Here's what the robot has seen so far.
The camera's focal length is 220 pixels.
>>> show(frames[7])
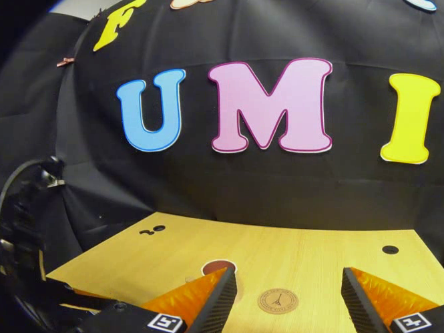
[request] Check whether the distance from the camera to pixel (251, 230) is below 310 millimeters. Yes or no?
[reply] No
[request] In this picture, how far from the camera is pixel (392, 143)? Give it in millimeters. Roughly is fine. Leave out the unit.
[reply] 454
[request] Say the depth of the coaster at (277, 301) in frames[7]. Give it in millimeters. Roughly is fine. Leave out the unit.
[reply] 356
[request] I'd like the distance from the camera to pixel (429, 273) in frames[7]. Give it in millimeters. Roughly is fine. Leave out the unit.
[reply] 263
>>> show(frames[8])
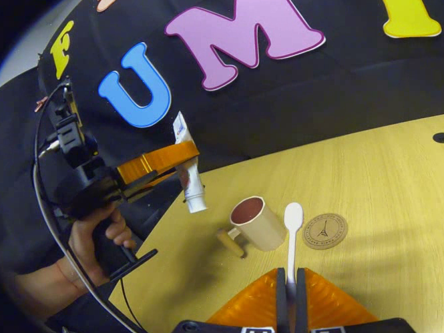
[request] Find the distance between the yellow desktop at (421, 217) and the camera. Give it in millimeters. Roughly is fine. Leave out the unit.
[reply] 222
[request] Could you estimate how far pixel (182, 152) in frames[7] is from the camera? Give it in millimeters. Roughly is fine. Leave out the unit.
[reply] 718
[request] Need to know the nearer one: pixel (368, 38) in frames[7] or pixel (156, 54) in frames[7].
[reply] pixel (368, 38) in frames[7]
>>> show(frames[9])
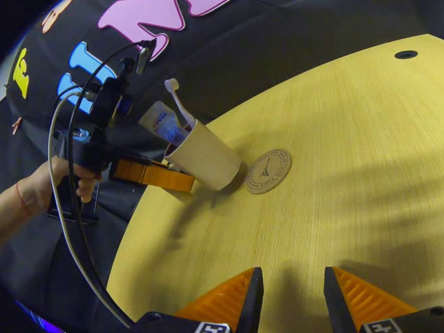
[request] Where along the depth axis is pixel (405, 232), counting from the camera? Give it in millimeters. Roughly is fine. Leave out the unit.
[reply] 120
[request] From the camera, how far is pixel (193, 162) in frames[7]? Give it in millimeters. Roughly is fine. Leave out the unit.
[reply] 718
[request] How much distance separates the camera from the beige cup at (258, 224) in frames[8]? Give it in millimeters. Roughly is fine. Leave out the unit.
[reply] 354
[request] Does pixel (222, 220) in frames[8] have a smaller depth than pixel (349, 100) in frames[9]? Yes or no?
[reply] No
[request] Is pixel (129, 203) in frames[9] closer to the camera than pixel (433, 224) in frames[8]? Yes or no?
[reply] No
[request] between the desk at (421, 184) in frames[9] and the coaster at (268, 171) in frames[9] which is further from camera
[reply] coaster
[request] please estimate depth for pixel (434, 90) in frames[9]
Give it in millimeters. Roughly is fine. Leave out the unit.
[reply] 169
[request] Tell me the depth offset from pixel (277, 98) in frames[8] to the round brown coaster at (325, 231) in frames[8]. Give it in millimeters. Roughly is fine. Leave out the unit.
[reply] -218
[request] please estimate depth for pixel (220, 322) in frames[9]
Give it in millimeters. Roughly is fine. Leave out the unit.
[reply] 79
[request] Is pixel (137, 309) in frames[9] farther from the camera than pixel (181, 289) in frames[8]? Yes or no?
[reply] No
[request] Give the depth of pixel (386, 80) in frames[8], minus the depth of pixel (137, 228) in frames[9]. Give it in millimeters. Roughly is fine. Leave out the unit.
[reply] -228
